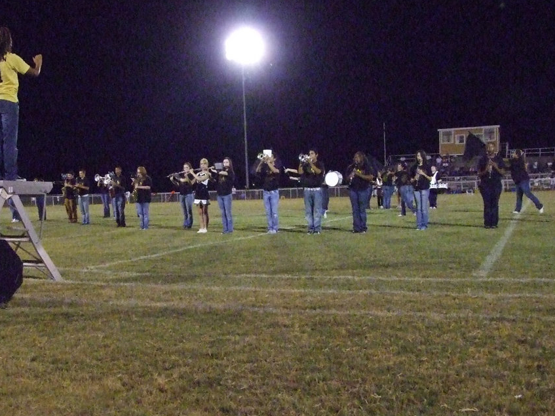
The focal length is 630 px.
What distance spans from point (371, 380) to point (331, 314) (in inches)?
77.0

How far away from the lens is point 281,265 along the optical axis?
383 inches

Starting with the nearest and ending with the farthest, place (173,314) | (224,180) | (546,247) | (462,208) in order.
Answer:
(173,314), (546,247), (224,180), (462,208)

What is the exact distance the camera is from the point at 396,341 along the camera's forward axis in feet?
16.1

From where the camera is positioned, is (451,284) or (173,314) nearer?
(173,314)

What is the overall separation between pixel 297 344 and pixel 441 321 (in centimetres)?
143

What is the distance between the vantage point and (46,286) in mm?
7938

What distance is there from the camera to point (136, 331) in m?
5.34

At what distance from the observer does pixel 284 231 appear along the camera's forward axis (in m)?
16.8

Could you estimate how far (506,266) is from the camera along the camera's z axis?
900 cm

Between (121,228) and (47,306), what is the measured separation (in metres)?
13.5

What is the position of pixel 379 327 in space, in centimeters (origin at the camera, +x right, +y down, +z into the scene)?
(87, 102, 536)

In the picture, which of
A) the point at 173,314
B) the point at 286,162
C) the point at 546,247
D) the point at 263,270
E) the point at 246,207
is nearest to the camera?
the point at 173,314

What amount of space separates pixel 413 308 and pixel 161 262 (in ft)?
17.7

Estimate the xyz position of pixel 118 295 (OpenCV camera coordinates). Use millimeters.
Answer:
(-1847, 1015, 7202)

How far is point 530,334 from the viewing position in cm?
506

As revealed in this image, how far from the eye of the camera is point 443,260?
9.78 metres

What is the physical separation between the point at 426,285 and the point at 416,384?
12.1 ft

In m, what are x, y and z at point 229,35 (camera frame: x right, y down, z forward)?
(-3.53, -12.61, 46.68)

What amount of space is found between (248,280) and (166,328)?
2888mm

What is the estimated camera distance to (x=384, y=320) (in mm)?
5624

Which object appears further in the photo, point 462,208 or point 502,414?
point 462,208

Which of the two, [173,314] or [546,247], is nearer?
[173,314]
